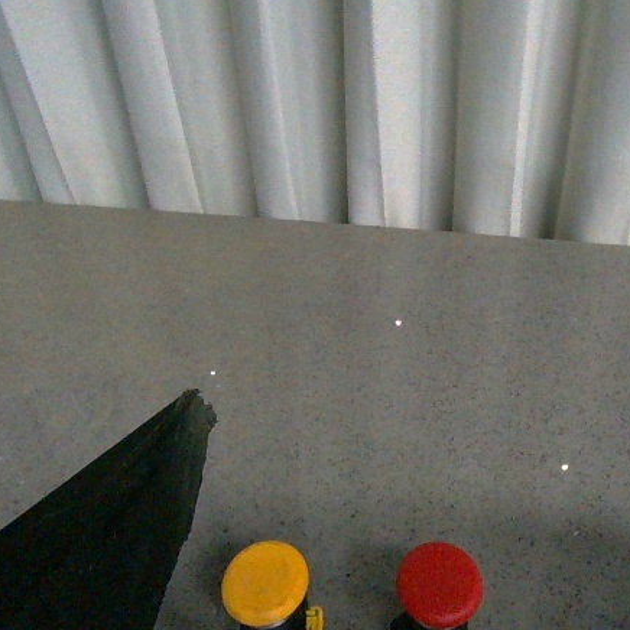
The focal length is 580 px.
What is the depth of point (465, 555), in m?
0.255
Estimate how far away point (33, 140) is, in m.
0.706
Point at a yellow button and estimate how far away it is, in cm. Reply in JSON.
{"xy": [265, 583], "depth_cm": 24.9}
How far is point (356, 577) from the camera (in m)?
0.319
